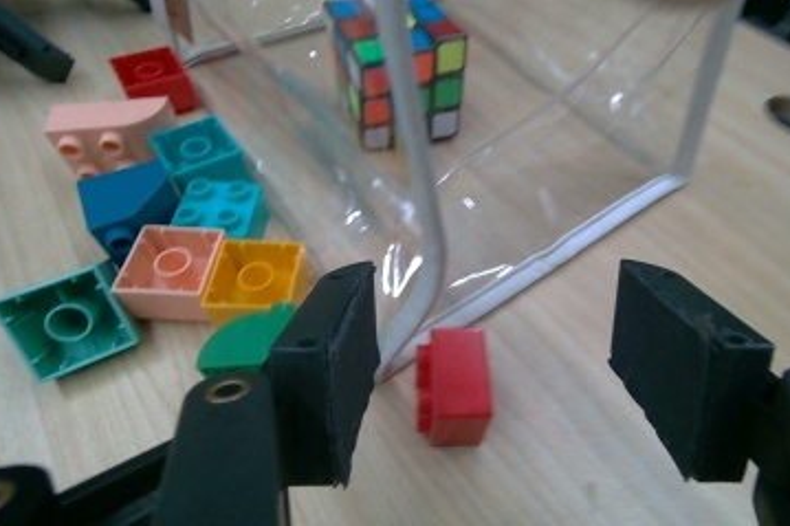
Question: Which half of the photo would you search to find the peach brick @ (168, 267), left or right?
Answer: left

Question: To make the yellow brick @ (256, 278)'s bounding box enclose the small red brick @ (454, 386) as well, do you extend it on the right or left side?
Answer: right

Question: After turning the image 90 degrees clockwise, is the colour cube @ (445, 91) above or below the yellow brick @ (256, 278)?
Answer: below

